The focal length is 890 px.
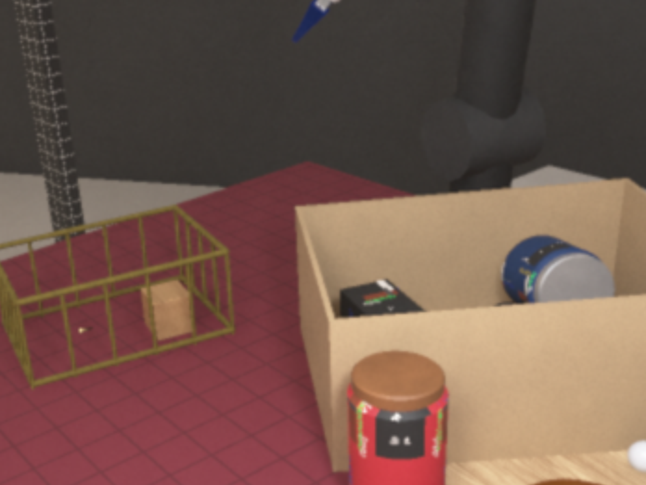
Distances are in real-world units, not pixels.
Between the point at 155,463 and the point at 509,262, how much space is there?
469mm

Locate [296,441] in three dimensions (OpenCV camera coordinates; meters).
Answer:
(-0.029, 0.211, 0.947)

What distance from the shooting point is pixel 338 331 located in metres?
0.837

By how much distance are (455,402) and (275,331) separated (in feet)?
1.119

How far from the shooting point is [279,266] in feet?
4.429

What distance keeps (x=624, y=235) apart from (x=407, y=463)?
1.678 ft

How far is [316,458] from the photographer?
0.921 metres

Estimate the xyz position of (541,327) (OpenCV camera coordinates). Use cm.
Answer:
(19.8, 8.0, 86.3)

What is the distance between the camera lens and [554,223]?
3.787ft

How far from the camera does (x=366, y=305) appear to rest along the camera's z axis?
102.4 cm

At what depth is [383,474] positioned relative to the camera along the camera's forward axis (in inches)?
31.09

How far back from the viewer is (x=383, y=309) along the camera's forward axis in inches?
39.96

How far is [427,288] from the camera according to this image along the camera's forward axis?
3.830 ft

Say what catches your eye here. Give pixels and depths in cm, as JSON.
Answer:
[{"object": "block", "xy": [167, 309], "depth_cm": 114.0}, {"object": "jar", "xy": [554, 272], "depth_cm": 99.6}]
